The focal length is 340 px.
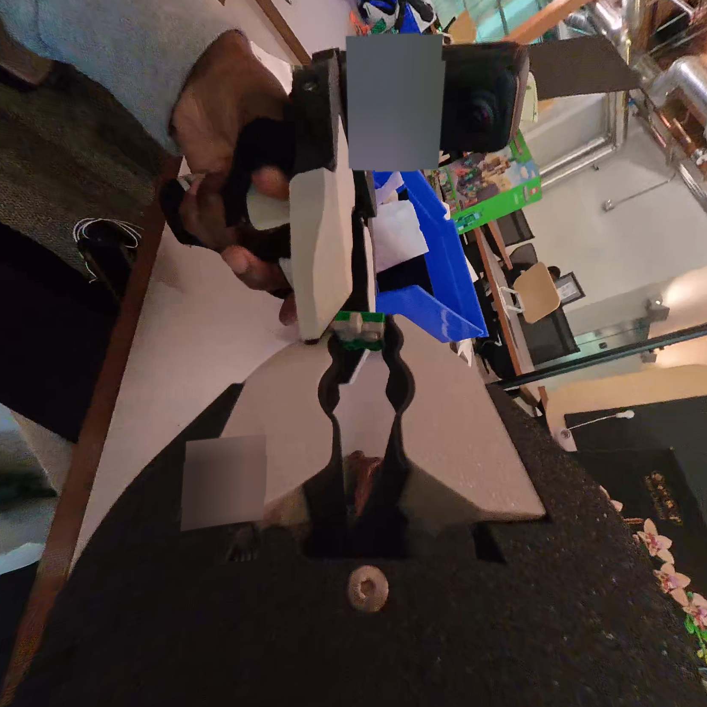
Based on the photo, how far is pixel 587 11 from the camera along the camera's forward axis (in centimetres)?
418.5

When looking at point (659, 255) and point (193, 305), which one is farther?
point (659, 255)

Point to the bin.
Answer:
[438,279]

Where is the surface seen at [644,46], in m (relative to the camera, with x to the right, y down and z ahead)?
(3.654, -3.841, 4.071)

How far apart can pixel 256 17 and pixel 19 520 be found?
1.818 ft

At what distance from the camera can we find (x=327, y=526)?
0.849ft

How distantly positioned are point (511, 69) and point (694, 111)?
556.9 centimetres

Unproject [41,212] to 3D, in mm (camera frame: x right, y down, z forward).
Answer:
(-699, -321, 809)

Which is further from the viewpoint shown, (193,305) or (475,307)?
(475,307)

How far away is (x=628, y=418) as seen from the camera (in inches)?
17.49

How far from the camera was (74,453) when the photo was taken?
6.92 inches

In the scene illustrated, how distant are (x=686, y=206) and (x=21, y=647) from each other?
20.467 feet

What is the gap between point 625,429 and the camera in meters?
0.44

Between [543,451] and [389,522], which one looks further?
[389,522]

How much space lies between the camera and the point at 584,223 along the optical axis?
4.80m

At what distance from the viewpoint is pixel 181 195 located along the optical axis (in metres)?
0.17

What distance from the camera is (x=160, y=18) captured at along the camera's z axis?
0.16 meters

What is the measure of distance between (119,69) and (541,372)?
1.79 meters
